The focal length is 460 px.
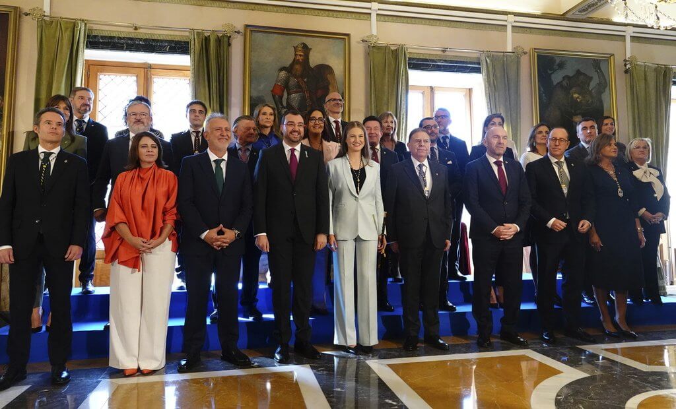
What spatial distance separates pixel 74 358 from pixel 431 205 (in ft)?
9.50

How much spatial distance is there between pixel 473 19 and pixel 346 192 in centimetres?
449

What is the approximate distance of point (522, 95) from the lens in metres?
6.61

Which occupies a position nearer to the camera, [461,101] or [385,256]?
[385,256]

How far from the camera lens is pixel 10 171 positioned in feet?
9.26

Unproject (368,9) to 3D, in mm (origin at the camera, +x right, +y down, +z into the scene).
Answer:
(422, -2681, 6254)

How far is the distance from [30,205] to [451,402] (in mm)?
2750

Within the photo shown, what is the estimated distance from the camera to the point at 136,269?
2.98 m

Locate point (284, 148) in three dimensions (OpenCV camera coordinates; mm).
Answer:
(-390, -409, 3340)

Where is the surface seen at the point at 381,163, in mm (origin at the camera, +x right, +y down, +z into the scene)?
(371, -349, 3908)

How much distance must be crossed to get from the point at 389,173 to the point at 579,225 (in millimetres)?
1684

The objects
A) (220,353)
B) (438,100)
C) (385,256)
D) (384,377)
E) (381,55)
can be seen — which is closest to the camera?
(384,377)

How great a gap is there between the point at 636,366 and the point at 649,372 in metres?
0.12

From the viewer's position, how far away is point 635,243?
13.2ft

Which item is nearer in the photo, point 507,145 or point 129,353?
point 129,353

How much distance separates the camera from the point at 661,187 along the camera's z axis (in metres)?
4.66

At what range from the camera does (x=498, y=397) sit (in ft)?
8.44

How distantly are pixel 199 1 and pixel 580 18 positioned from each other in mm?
5499

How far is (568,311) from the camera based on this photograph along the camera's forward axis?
154 inches

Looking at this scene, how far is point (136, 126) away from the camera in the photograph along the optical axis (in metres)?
3.53

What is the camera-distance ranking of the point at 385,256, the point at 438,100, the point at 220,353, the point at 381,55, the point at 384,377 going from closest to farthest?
1. the point at 384,377
2. the point at 220,353
3. the point at 385,256
4. the point at 381,55
5. the point at 438,100

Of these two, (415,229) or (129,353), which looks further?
(415,229)

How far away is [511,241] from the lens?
144 inches
